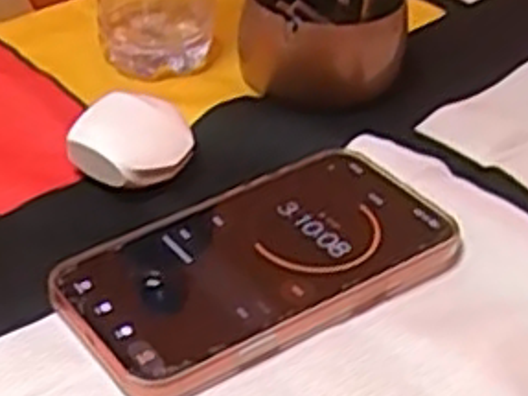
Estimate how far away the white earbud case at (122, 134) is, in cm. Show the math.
Endpoints: (66, 140), (194, 140)
Actual size ≈ 6.1 cm
Size in pixels = 194 - 66 = 128 px
Focal length ≈ 1030 px
Depth = focal length * actual size / size in pixels = 1030 * 6.1 / 128 = 49.1 cm
